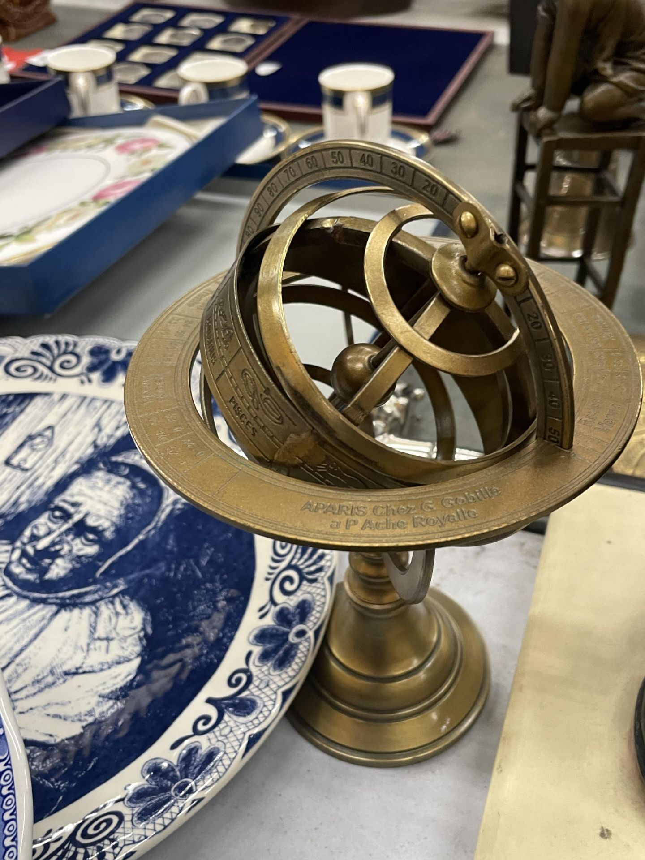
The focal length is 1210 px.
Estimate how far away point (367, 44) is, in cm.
122.5
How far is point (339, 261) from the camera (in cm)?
51.1
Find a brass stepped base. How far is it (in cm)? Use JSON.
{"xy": [392, 673], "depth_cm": 53.5}
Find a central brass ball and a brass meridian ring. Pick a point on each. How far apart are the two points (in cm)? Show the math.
Central brass ball: pixel (354, 370), depth ≈ 45.9 cm
Brass meridian ring: pixel (459, 218), depth ≈ 40.7 cm
Difference in the image plane ≈ 5.9 cm
Depth difference = 45.9 - 40.7 = 5.2 cm
Straight-line distance = √(difference in the image plane² + depth difference²) = √(5.9² + 5.2²) = 7.9 cm
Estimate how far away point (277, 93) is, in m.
1.099
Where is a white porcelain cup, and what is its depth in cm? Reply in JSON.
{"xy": [357, 101], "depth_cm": 85.1}
